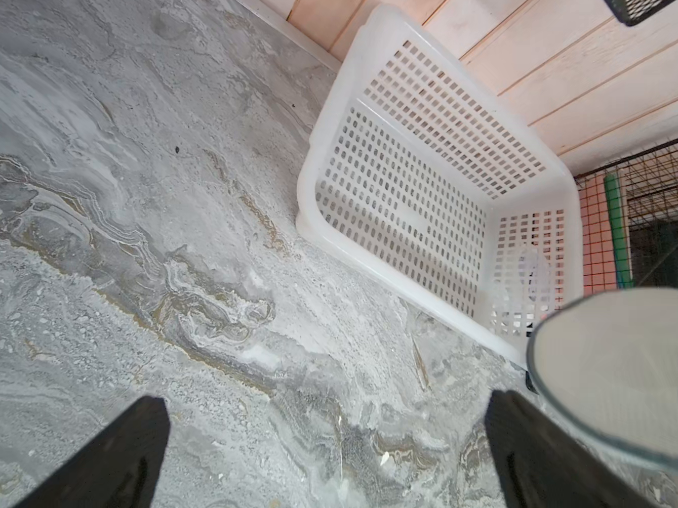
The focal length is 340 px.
Query: How long is a straight line from the fingertips to the basket near 439,197, in inches? Leave out the unit.
Result: 15.3
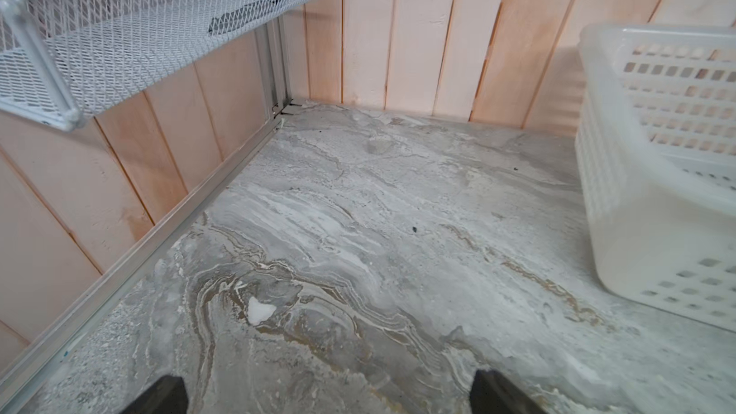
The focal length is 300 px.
Query: How long is a straight line from the fingertips to the basket near 673,142, in inches? Leave out the unit.
Result: 15.4
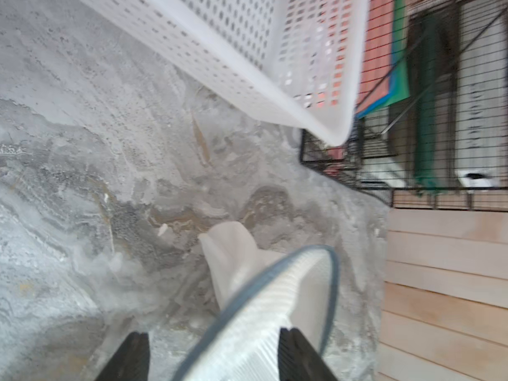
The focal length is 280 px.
Query: How long is a straight line from the fingertips to the basket near 244,1, in inches? Leave out the unit.
Result: 13.3
